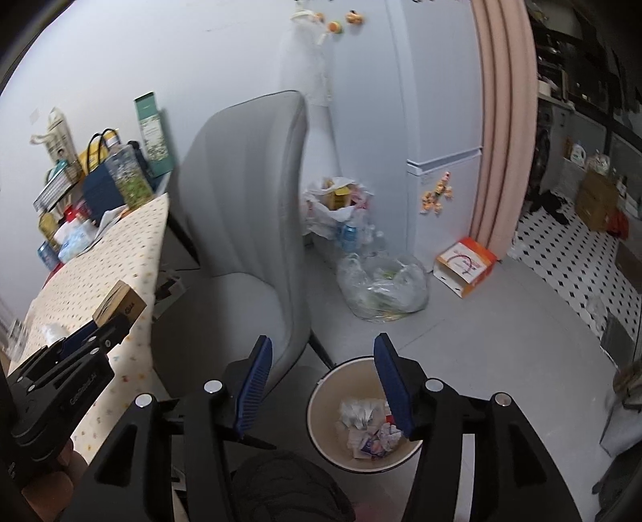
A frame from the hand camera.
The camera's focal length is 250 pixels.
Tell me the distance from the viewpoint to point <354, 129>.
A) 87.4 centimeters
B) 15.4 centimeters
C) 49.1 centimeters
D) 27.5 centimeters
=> A
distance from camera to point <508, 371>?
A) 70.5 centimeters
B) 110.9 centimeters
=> A
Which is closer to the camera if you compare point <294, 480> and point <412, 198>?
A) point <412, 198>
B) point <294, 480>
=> B
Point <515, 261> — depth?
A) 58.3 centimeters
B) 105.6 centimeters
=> B
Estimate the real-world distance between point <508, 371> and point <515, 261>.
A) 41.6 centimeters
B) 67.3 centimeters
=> B
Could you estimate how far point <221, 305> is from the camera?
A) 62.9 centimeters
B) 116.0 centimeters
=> A
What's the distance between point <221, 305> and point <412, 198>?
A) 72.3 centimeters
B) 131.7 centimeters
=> A
